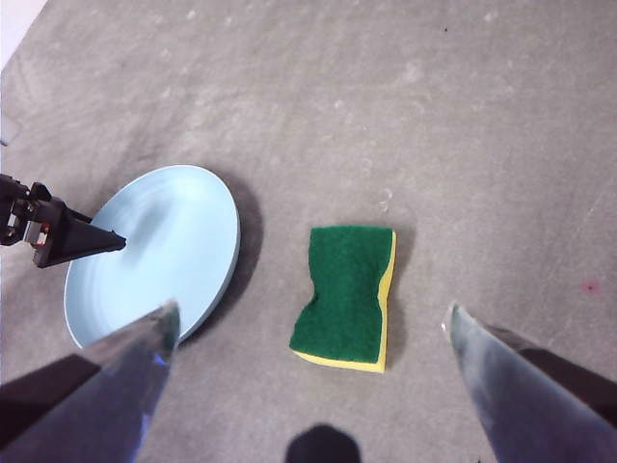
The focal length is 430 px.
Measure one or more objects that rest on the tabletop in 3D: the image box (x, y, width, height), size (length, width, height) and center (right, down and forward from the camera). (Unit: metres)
- green yellow sponge: [290, 226, 106, 146]; [0.101, 0.066, 0.037]; [0.031, 0.050, 0.326] m

